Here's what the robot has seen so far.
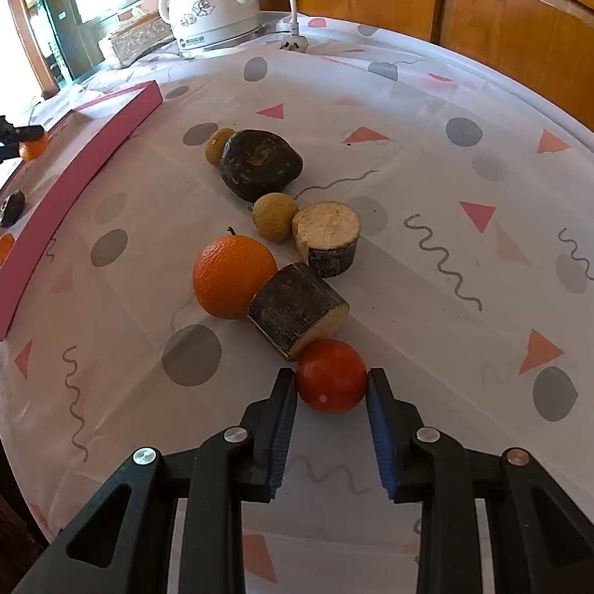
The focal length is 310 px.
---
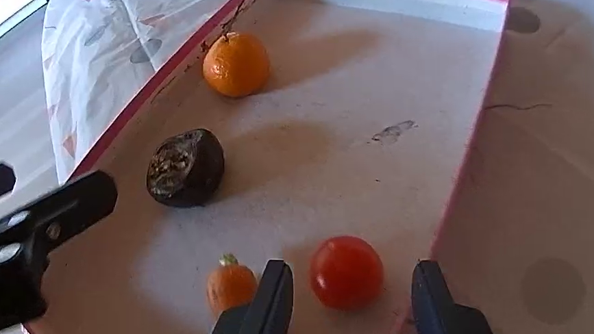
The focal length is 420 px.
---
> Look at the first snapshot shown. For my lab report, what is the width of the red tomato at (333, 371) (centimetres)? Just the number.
2.7
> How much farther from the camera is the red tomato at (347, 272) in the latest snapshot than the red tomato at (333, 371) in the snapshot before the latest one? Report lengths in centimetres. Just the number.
4.6
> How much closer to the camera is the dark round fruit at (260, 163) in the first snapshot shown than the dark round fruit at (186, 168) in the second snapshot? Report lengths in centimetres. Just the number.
3.1
